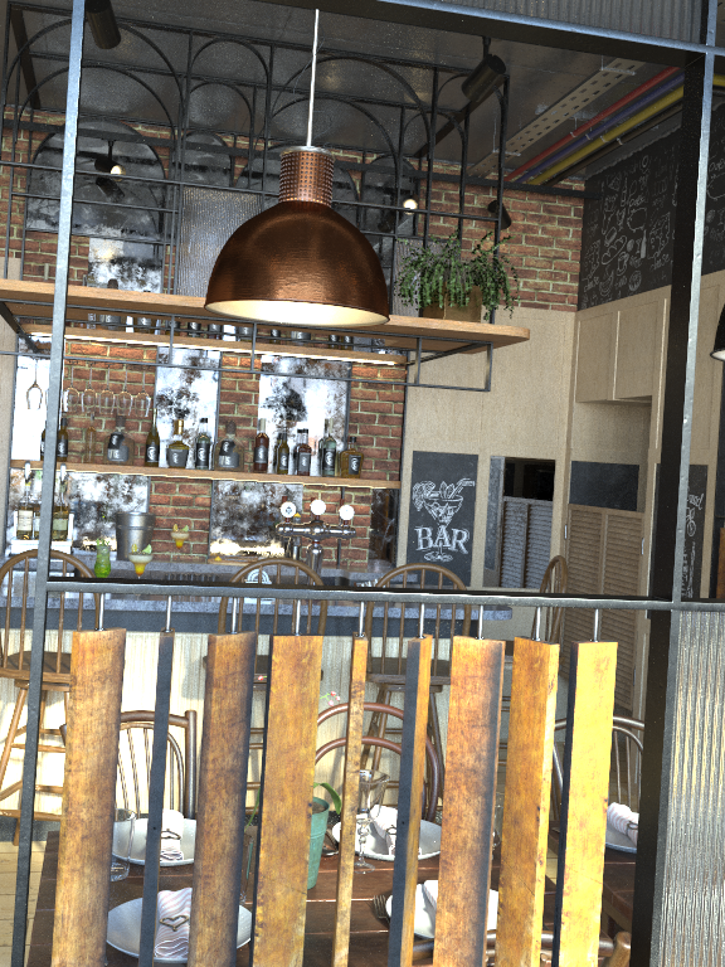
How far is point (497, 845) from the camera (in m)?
2.16
